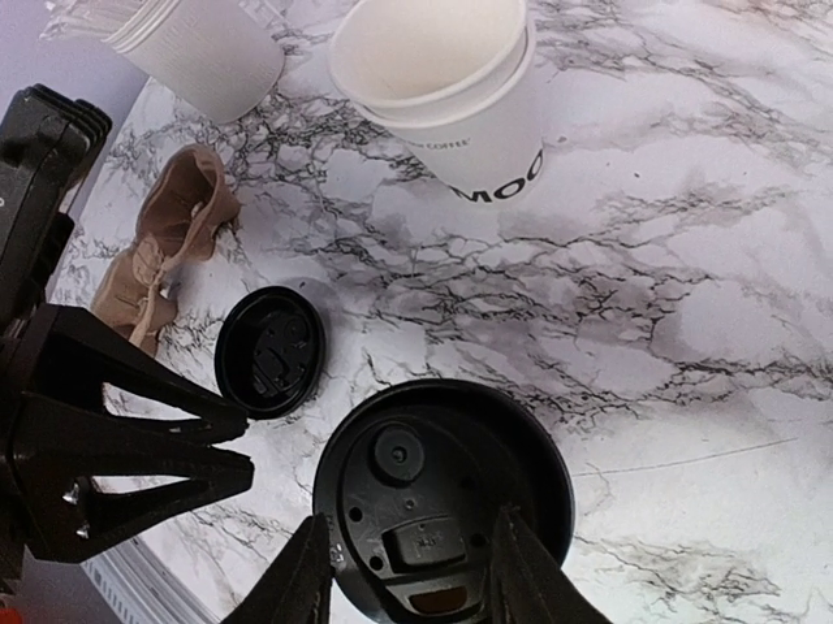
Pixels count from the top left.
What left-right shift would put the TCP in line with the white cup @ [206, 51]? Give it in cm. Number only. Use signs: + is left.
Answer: 17.1
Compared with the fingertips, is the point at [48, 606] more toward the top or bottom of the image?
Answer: bottom
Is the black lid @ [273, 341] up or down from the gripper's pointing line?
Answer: down
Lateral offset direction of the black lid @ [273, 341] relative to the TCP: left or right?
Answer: left
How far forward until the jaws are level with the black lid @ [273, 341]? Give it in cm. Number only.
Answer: 20.5
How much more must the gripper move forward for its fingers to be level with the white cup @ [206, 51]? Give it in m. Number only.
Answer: 0.320
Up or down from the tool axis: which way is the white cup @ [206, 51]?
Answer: up
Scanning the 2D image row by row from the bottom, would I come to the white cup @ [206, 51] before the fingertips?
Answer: no
